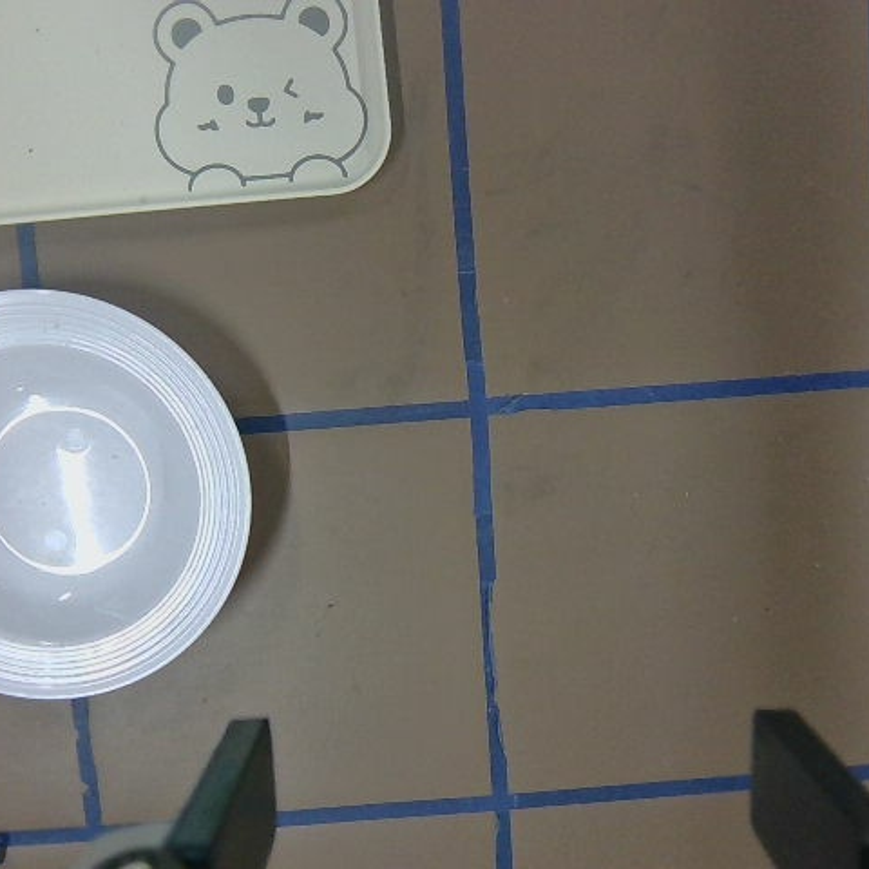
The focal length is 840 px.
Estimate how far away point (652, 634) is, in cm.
50.0
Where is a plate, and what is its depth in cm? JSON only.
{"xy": [57, 511], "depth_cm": 47.7}
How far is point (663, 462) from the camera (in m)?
0.49
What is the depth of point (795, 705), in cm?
50.7
